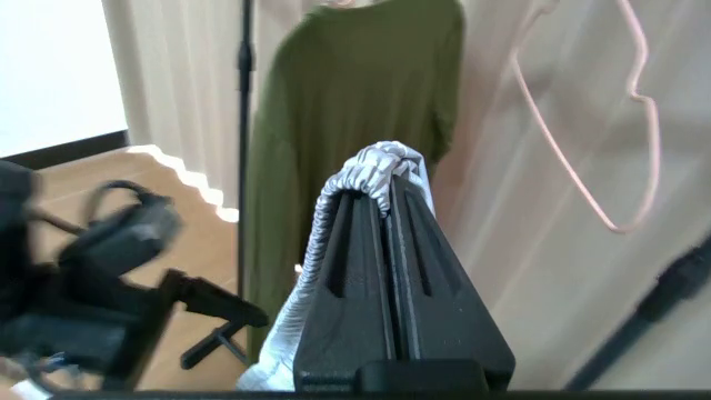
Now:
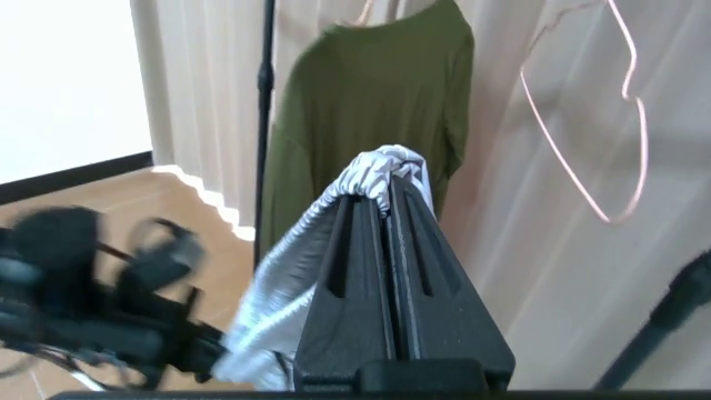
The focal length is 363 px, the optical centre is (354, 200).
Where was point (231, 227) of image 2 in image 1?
[214, 208]
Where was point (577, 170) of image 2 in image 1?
[566, 154]
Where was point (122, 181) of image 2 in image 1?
[97, 162]
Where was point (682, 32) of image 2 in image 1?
[680, 13]
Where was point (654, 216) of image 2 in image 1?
[640, 200]
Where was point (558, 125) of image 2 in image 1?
[550, 107]
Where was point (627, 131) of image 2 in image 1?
[618, 114]
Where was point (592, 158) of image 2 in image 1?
[582, 142]
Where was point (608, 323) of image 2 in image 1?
[590, 303]
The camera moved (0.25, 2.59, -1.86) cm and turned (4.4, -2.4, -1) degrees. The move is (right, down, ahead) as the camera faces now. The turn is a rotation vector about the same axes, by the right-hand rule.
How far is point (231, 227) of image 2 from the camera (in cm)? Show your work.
Same point in image 1: (214, 208)
Lens distortion: small
With the camera's turn undone = (214, 208) rotated by (-4.4, 2.4, 1) degrees = (230, 233)
Shift in y = 233 - 227 = 6 px, too small to triangulate
Estimated depth ≈ 137.0 cm
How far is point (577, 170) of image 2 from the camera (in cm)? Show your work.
Same point in image 1: (566, 154)
Lens distortion: small
With the camera's turn undone = (566, 154) rotated by (-4.4, 2.4, 1) degrees = (586, 185)
Shift in y = 185 - 170 = 15 px
Pixels from centre = 185 - 200 = -15 px
Depth = (focal length × move down - pixels from centre × move ahead) / shift = (363 × 2.59 - (-15) × (-1.86)) / 15 = (940.17 - 27.9) / 15 = 912.27 / 15 = 60.8 cm
